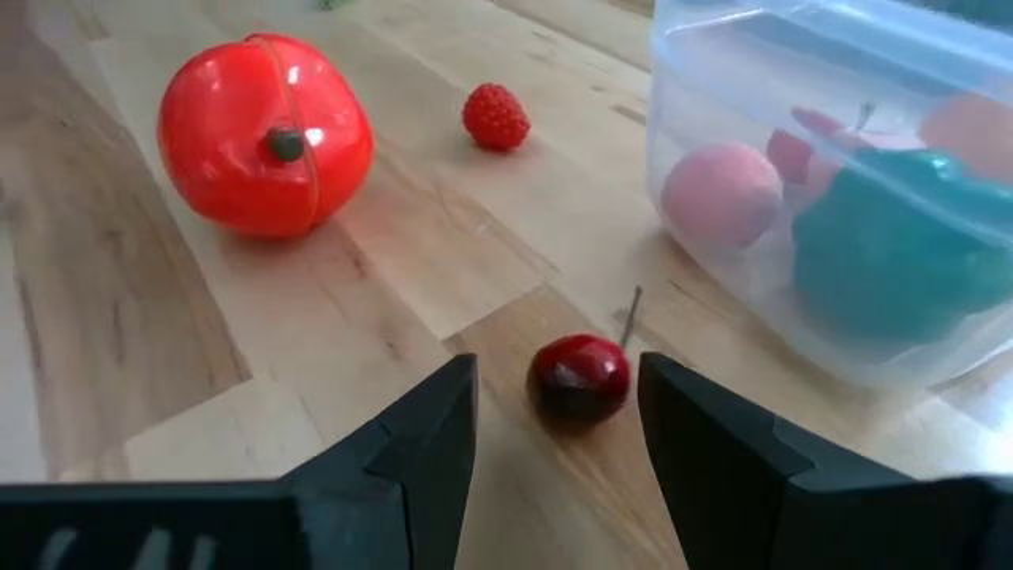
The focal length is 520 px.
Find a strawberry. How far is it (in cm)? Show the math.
Location: (494, 116)
Edges: (474, 88), (514, 149)
Size in the image = sqrt((514 - 474)^2 + (149 - 88)^2) = 73 px
True size: about 2.8 cm
Distance from the camera = focal length * true size / size in the image = 520 * 2.8 / 73 = 19.9 cm
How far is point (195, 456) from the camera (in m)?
0.114
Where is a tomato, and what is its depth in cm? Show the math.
Location: (266, 113)
Edges: (181, 197), (342, 76)
Size in the image = sqrt((342 - 181)^2 + (197 - 76)^2) = 201 px
True size: about 5.8 cm
Distance from the camera = focal length * true size / size in the image = 520 * 5.8 / 201 = 15.0 cm
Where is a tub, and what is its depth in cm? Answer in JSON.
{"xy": [823, 174], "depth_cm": 10.1}
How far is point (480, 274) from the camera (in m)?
0.158
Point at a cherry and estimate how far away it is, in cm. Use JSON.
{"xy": [578, 377], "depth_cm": 11.0}
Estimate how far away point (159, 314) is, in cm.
14.4
